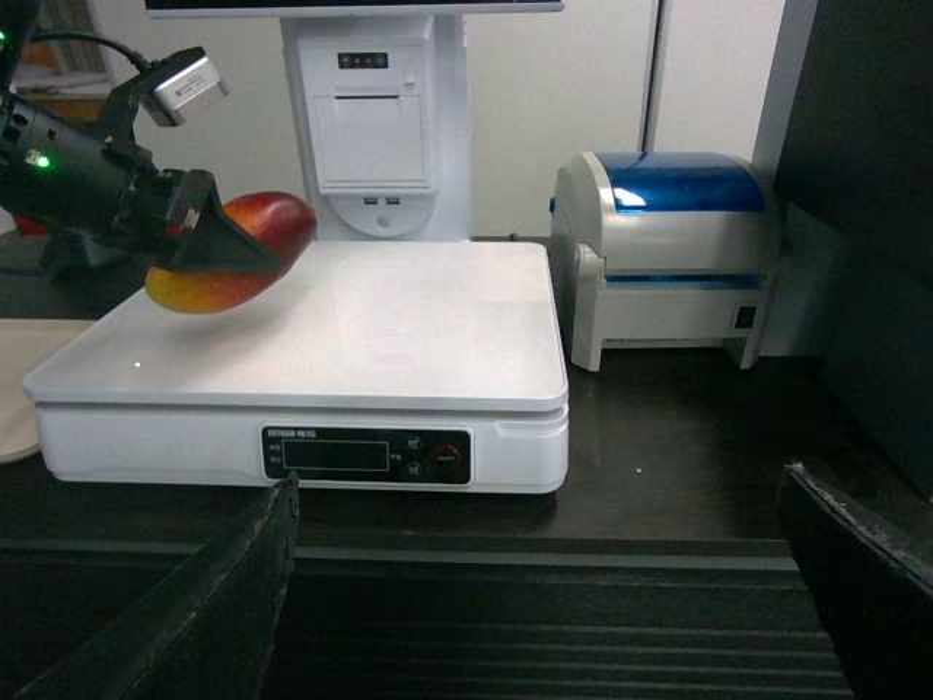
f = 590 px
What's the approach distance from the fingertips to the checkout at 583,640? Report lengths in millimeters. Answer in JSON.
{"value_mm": 189}

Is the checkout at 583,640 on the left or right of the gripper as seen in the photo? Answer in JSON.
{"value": "right"}

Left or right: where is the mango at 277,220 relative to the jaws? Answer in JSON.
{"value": "left"}

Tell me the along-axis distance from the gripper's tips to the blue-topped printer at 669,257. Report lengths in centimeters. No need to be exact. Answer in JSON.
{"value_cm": 39}

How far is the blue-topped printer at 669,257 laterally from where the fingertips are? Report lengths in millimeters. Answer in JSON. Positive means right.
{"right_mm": 142}

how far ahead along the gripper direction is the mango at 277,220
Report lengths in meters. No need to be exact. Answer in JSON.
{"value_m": 0.31}

